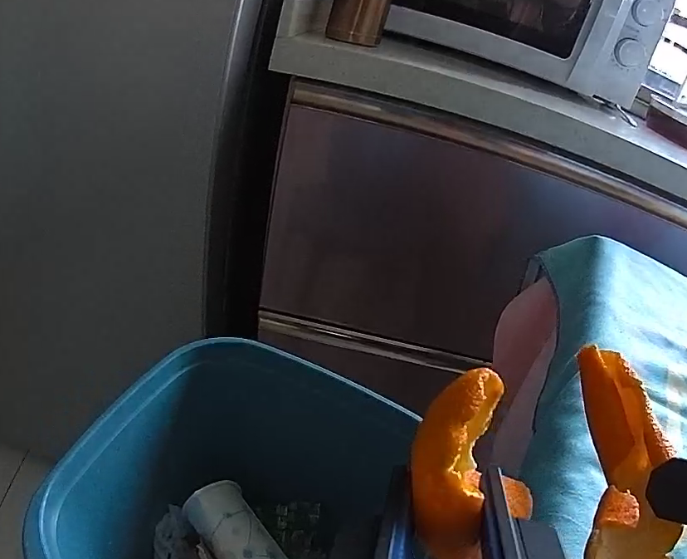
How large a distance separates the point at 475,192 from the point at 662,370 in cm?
34.9

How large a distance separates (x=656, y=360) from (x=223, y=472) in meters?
0.314

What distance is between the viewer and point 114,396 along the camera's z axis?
71.7 cm

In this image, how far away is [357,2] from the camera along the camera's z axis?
21.48 inches

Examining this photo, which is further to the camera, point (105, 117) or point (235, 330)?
point (235, 330)

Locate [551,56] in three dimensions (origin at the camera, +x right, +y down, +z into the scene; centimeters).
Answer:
(28.0, -33.2, 64.2)

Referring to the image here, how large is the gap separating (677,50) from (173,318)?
3.392ft

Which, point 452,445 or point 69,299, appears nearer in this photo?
point 452,445

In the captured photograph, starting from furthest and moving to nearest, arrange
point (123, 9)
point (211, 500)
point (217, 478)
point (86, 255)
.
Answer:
point (86, 255) → point (123, 9) → point (217, 478) → point (211, 500)

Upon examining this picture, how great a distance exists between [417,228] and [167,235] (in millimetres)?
301

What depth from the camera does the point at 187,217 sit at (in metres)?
0.550

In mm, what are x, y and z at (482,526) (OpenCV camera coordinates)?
(27, 50, 92)

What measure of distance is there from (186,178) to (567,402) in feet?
1.434

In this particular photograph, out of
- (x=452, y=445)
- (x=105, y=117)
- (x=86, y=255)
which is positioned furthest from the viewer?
(x=86, y=255)

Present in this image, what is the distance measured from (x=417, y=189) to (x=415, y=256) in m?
0.091

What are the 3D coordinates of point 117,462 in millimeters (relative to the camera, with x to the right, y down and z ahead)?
(-134, 97, 258)

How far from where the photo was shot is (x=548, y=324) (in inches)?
18.36

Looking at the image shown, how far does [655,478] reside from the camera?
118 mm

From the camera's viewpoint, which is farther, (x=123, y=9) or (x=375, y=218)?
(x=375, y=218)

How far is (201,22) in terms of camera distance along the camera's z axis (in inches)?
17.17

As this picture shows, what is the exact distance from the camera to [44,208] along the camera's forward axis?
0.560 meters

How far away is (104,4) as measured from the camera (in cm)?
42.8

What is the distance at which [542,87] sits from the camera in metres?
0.651
